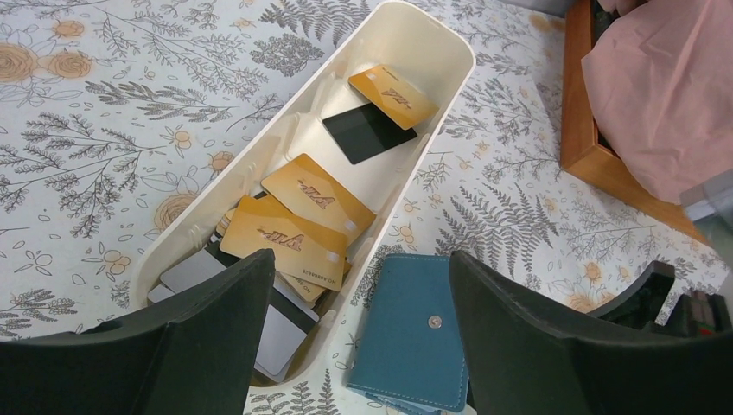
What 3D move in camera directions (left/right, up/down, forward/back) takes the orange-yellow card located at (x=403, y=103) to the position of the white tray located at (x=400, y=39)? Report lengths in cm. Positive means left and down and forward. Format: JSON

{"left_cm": 0.3, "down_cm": -6.3, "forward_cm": -0.2}

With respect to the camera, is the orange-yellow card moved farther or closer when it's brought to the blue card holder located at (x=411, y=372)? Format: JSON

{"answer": "closer"}

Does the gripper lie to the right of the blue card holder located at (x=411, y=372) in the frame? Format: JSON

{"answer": false}

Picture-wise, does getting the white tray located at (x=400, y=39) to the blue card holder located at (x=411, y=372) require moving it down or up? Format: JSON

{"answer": "down"}

